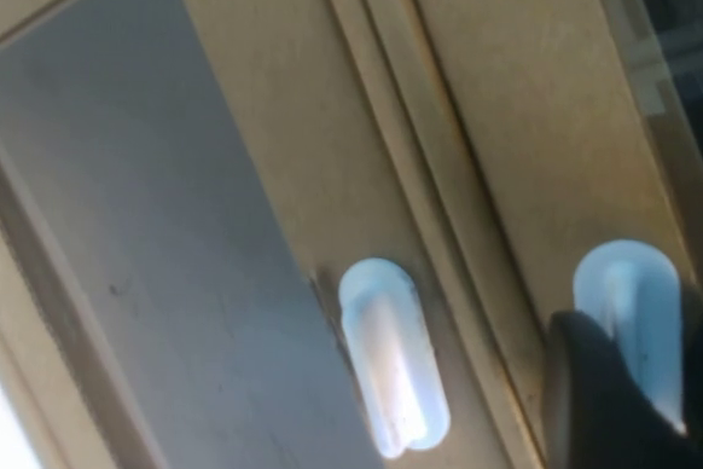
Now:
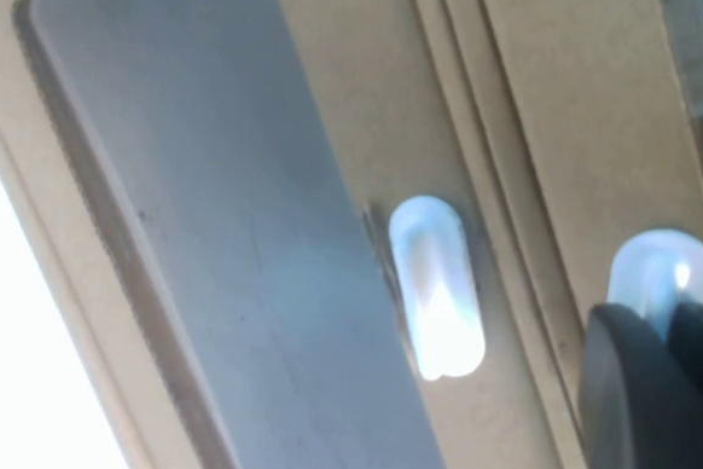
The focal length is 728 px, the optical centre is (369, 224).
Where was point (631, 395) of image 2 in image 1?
on the gripper
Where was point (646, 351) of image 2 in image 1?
on the gripper
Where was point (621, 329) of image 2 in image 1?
on the gripper
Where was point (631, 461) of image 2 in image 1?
on the gripper
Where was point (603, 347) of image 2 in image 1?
on the gripper
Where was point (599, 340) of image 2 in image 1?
on the gripper
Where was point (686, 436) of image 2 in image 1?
on the gripper
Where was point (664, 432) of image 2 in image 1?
on the gripper
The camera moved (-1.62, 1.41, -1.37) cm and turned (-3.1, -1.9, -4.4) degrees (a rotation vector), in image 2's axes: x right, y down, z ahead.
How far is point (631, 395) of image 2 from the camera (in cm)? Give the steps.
Match in image 1: it moves with the camera, so can't triangulate
Depth: about 8.6 cm
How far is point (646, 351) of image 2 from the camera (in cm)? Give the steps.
Match in image 1: it moves with the camera, so can't triangulate
Depth: about 9.8 cm
